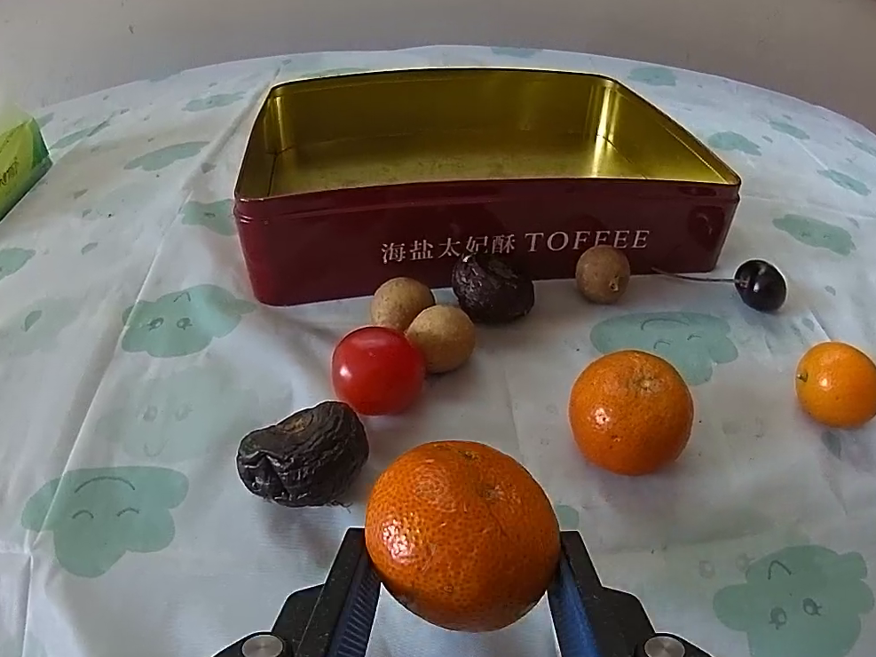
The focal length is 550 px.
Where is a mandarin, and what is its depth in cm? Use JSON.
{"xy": [463, 534], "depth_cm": 9.8}
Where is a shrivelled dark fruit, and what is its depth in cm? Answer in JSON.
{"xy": [303, 455], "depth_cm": 14.3}
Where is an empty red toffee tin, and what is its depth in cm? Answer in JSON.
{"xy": [488, 239], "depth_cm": 22.1}
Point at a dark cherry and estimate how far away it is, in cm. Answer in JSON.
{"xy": [761, 286], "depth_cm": 22.8}
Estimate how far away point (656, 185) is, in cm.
21.3
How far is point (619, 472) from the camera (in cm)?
16.8
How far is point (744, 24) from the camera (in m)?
0.576
